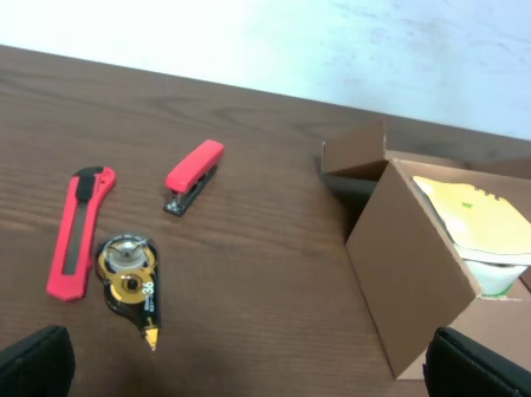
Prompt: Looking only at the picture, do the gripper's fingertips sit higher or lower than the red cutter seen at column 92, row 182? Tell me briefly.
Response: The gripper's fingertips are lower in the picture.

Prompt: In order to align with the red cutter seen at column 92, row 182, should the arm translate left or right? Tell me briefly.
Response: Left, that's it.

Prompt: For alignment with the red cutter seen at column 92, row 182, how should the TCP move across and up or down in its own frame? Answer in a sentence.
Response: The gripper should go 0.137 m left and 0.053 m down.

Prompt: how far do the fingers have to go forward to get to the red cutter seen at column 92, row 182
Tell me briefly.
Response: 0.248 m or so.

